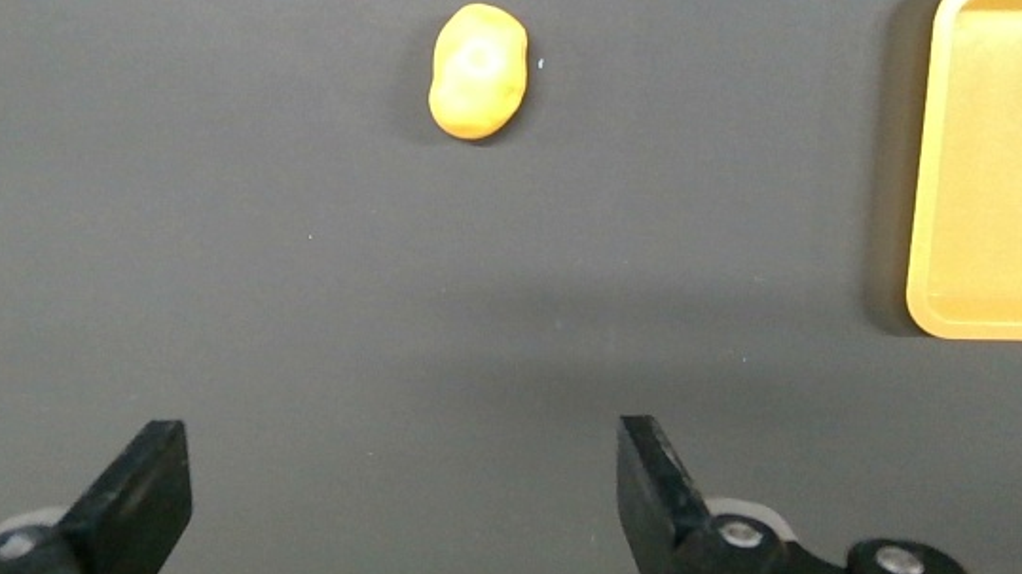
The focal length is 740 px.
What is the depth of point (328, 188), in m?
0.562
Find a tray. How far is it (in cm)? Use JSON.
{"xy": [985, 161], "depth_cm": 53.8}
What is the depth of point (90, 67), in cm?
55.3
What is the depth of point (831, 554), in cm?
59.4
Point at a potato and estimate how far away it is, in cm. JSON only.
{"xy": [478, 72], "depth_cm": 49.9}
